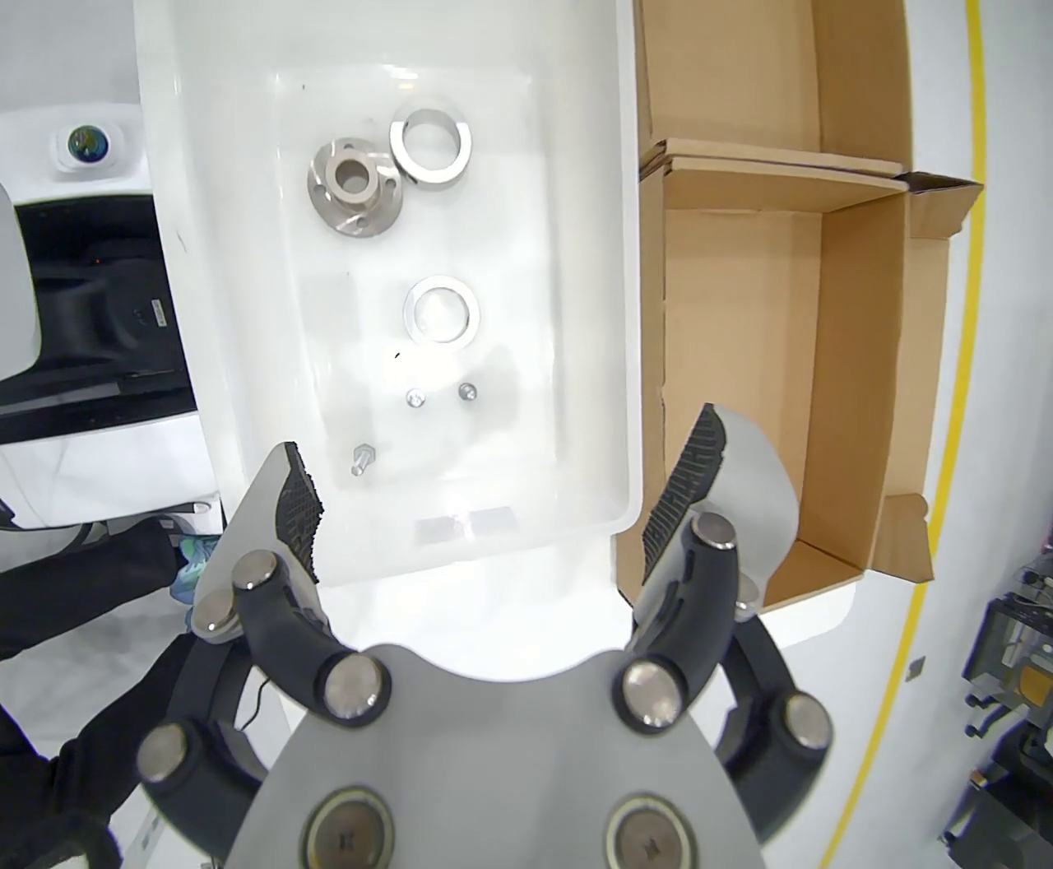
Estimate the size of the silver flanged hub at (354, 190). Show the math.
Physical size ≈ 5.5 cm
Endpoints: (354, 138), (354, 235)
Size in pixels = 235 - 138 = 97 px
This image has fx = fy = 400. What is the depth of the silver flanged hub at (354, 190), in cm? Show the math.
Distance from the camera = focal length * physical size / size in pixels = 400 * 5.5 / 97 = 22.7 cm
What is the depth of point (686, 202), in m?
0.278
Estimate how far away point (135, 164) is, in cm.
47.5
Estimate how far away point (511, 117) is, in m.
0.256
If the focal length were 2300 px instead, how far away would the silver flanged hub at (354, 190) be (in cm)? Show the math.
Distance from the camera = focal length * physical size / size in pixels = 2300 * 5.5 / 97 = 130.4 cm
